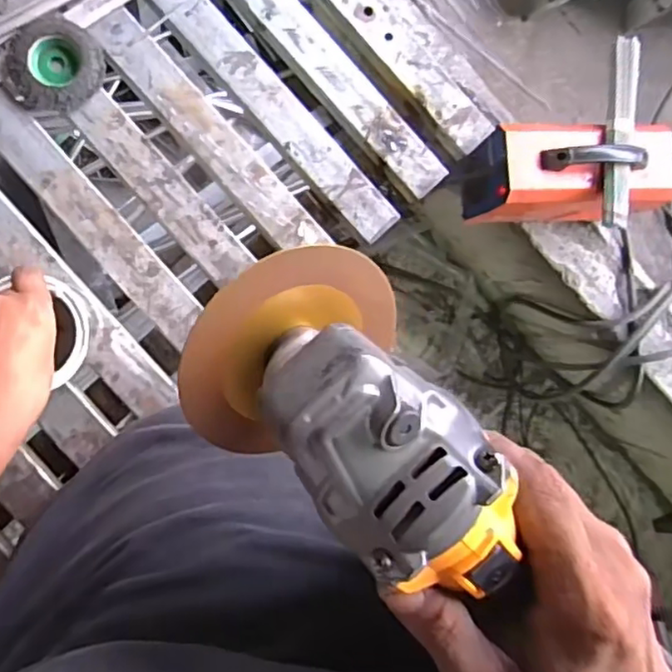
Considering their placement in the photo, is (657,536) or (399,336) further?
(657,536)

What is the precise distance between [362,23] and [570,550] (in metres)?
0.596

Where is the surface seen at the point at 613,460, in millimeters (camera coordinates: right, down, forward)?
(669, 294, 1686)

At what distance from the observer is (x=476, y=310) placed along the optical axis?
1.627 m

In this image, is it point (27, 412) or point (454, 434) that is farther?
point (27, 412)

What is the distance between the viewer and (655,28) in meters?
1.361

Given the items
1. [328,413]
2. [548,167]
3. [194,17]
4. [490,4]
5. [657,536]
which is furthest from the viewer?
[657,536]

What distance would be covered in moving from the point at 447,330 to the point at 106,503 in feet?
4.153

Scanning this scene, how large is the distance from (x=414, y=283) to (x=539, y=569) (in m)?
1.326

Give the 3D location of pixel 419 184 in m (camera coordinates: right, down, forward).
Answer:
(0.090, -0.171, 0.693)

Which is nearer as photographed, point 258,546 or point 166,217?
point 258,546

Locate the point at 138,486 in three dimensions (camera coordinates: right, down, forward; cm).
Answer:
(-12.9, 9.6, 40.0)

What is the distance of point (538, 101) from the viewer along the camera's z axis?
135.7cm

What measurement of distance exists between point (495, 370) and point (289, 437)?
1.506 m

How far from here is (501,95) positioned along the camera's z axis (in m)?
1.349

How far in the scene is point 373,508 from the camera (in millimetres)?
242

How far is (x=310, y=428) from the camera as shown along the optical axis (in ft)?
0.725

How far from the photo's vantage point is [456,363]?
1.611 meters

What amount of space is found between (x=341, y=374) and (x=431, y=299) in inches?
54.56

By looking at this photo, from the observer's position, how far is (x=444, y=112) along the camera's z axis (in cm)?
69.9

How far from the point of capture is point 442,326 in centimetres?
159.0

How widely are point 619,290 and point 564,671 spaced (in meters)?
1.168

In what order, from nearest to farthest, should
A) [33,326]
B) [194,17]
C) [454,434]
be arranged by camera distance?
[454,434] < [33,326] < [194,17]
